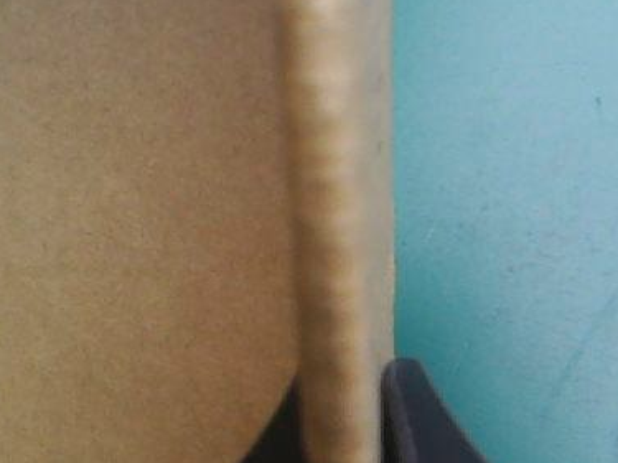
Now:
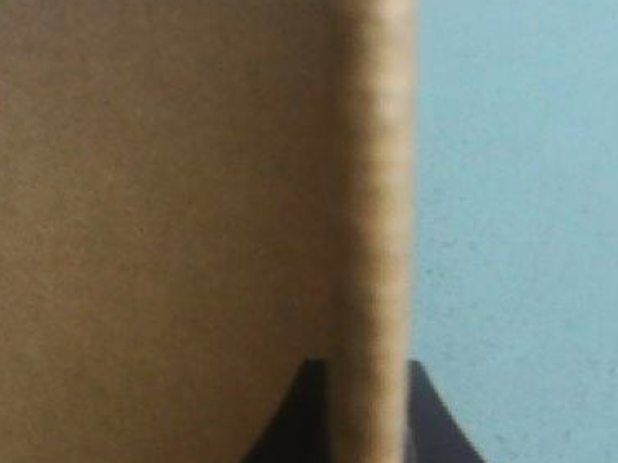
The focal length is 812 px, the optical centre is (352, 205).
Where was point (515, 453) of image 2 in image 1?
out of view
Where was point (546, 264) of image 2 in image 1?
out of view
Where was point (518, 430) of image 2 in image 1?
out of view
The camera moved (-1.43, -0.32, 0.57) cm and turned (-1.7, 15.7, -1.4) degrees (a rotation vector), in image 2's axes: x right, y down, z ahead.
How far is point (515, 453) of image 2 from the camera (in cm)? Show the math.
Same point in image 1: out of view, so can't triangulate
Depth by eye ≈ 34.9 cm
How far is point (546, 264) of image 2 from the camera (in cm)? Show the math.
Same point in image 1: out of view, so can't triangulate
Depth by eye ≈ 37.1 cm
